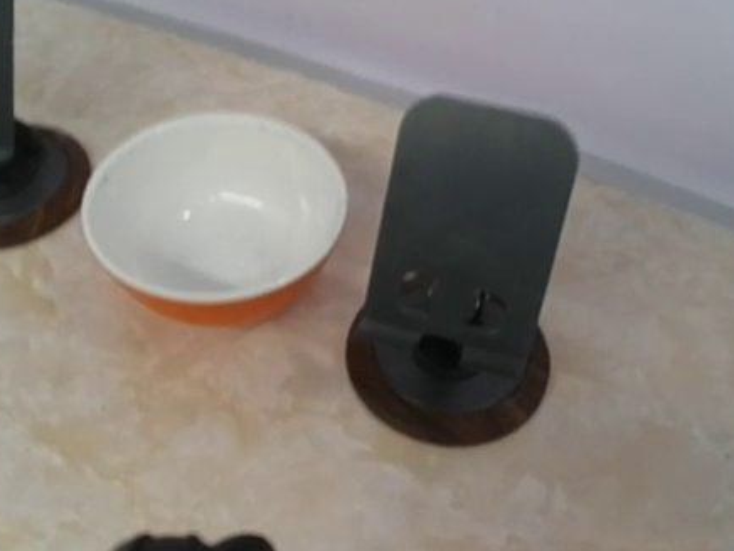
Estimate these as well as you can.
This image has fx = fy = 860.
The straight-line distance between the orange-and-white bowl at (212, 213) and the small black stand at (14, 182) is 11.5 cm.
